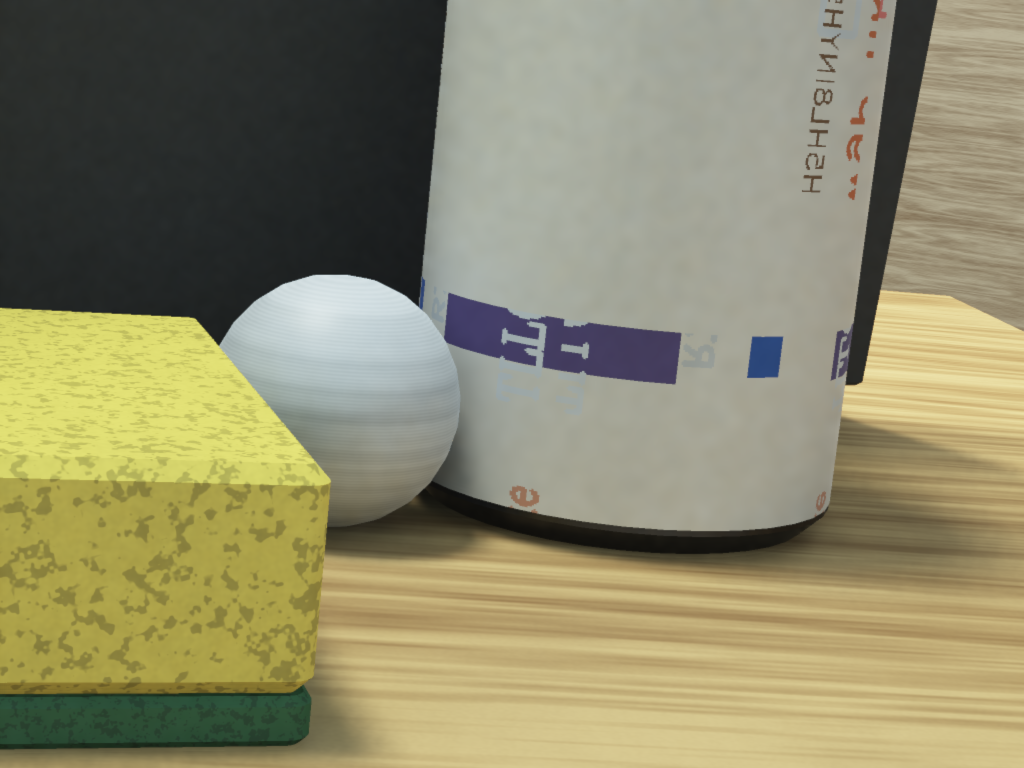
> Depth to the ball at x=353, y=386, please. Answer in centimeters. A rough figure will do. Don't use digits.
thirty-one centimetres
> What's the distance to the point at x=324, y=129 from the camera position (centimeters)? A rough figure will do. Don't use digits.
thirty-eight centimetres
> How far is the point at x=209, y=3 from me, looking through this camera (centimeters)? A rough figure will do. Don't use digits.
thirty-six centimetres
> Pick the farther one: the point at x=10, y=538 or the point at x=875, y=689.
the point at x=875, y=689
> If I'm looking through this camera, how far away is the point at x=305, y=655 (centimeters)? A rough figure will do. Don't use digits.
twenty-four centimetres
